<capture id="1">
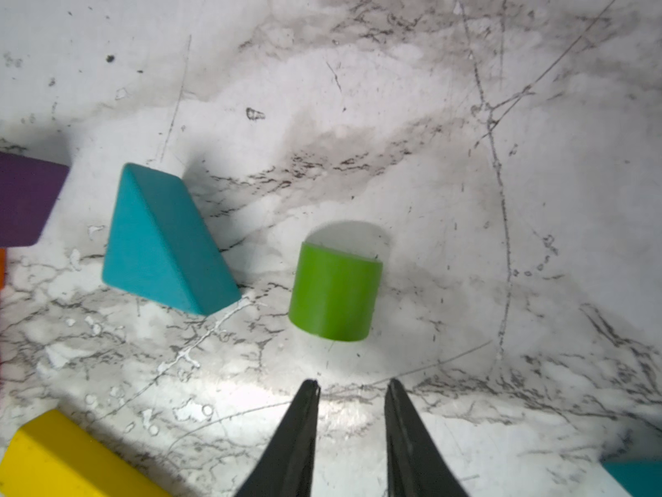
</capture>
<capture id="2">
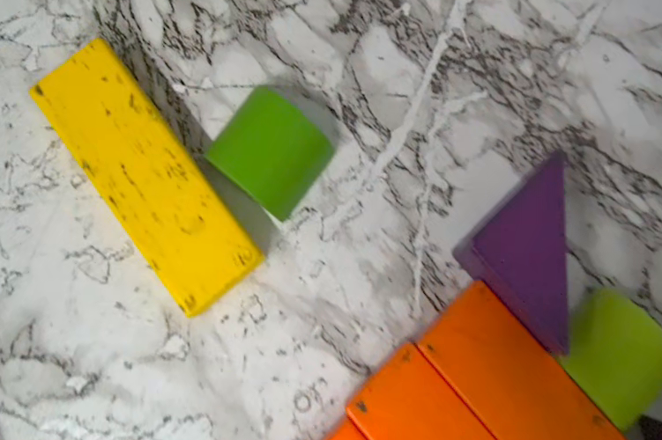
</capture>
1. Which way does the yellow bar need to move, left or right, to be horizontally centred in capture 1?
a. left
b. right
b
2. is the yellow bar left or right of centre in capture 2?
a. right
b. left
b
